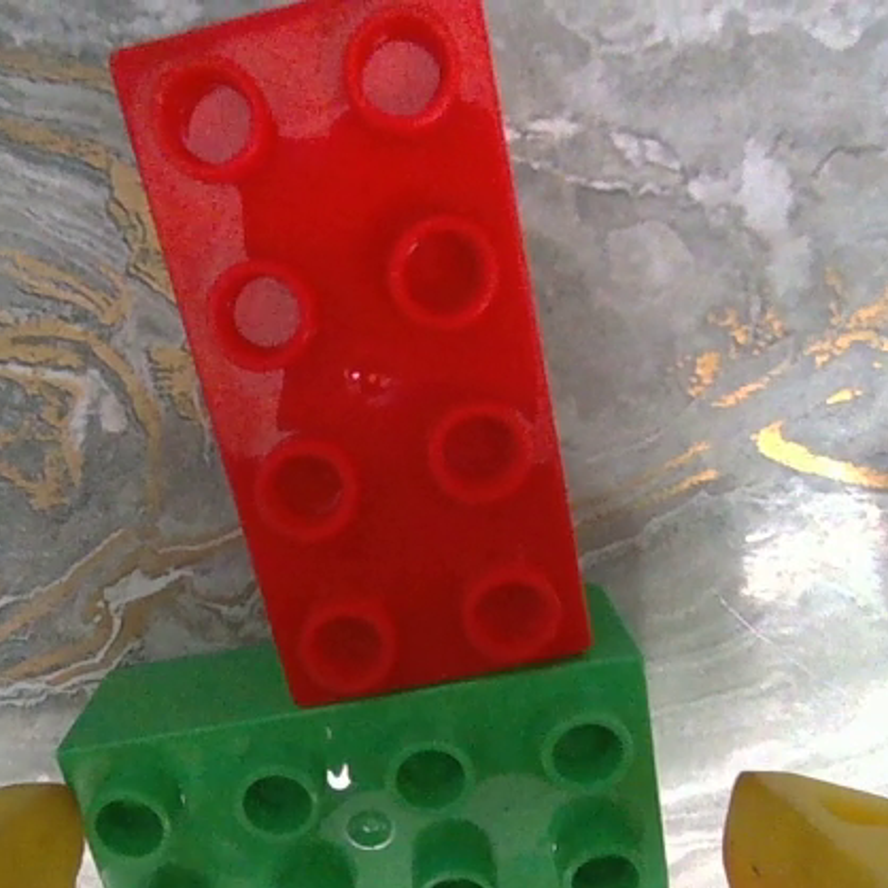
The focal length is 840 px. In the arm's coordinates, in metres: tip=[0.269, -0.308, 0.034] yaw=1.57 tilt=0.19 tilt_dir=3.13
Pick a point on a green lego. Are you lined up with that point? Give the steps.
Green lego: at (374, 818)
Going straight down, the gripper lands at: (395, 824)
Error right in the picture ≈ -0.003 m
Error up in the picture ≈ 0.002 m
Picture right, in the arm's axes = (cos(yaw), sin(yaw)) = (cos(1.57), sin(1.57)) = (0.001, 1.000)
Picture up, in the arm's axes = (-sin(yaw), cos(yaw)) = (-1.000, 0.001)
Move = error right × picture right + error up × picture up = -0.003 × (0.001, 1.000) + 0.002 × (-1.000, 0.001) = (-0.002, -0.003) m
Target = tip + move = (0.269, -0.308) + (-0.002, -0.003) = (0.267, -0.311) m
Length of the move = √((-0.002)² + (-0.003)²) = 0.004 m
Lined up (within 0.02 m)? 0.004 < 0.02, so yes
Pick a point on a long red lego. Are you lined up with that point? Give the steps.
Long red lego: at (364, 340)
Going straight down, the gripper lands at: (395, 824)
Error right in the picture ≈ -0.003 m
Error up in the picture ≈ 0.054 m
Picture right, in the arm's axes = (cos(yaw), sin(yaw)) = (cos(1.57), sin(1.57)) = (0.001, 1.000)
Picture up, in the arm's axes = (-sin(yaw), cos(yaw)) = (-1.000, 0.001)
Move = error right × picture right + error up × picture up = -0.003 × (0.001, 1.000) + 0.054 × (-1.000, 0.001) = (-0.054, -0.003) m
Target = tip + move = (0.269, -0.308) + (-0.054, -0.003) = (0.215, -0.311) m
Length of the move = √((-0.054)² + (-0.003)²) = 0.054 m
Lined up (within 0.02 m)? 0.054 ≥ 0.02, so no
